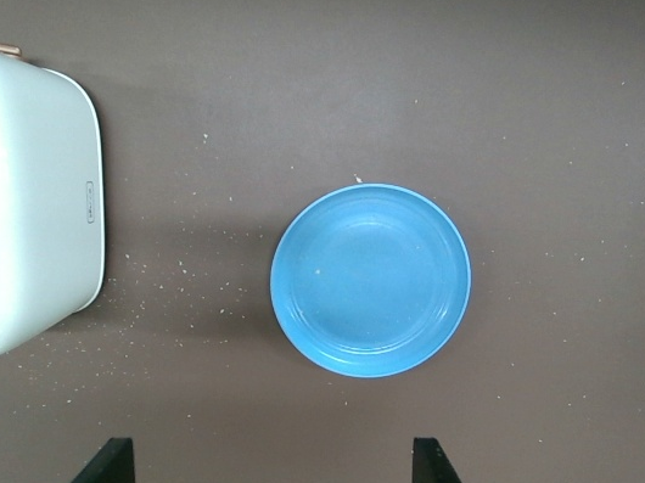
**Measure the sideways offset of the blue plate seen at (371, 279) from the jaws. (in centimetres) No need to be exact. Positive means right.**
8

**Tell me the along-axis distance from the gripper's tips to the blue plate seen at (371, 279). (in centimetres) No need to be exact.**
32

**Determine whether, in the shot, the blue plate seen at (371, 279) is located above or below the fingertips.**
above

